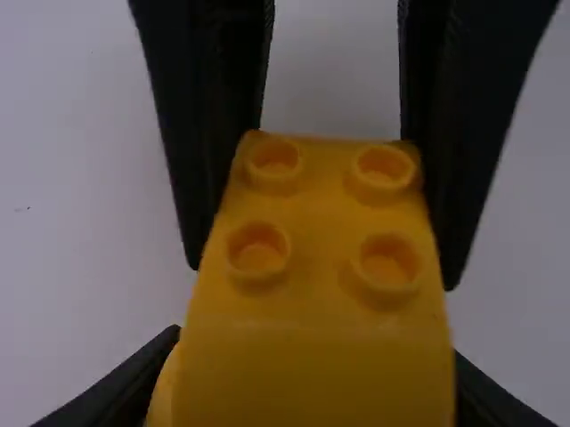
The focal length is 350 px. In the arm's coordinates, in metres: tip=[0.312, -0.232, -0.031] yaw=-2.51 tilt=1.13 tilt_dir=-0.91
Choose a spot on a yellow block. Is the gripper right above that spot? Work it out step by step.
Yellow block: pixel (317, 322)
Going straight down, the gripper lands at: (294, 342)
Error right in the picture ≈ 0.006 m
Error up in the picture ≈ -0.016 m, ignoring height (the point only appears above the landing spot because of the viewpoint)
Picture right, in the arm's axes = (cos(yaw), sin(yaw)) = (cos(-2.51), sin(-2.51)) = (-0.807, -0.590)
Picture up, in the arm's axes = (-sin(yaw), cos(yaw)) = (0.590, -0.807)
Move = error right * picture right + error up * picture up = 0.006 * (-0.807, -0.590) + (-0.016) * (0.590, -0.807) = (-0.014, 0.009) m
Goal = tip + move = (0.312, -0.232) + (-0.014, 0.009) = (0.298, -0.223) m
Distance to move = sqrt((-0.014)^2 + 0.009^2) = 0.017 m
Lined up (within 0.02 m)? 0.017 < 0.02, so yes
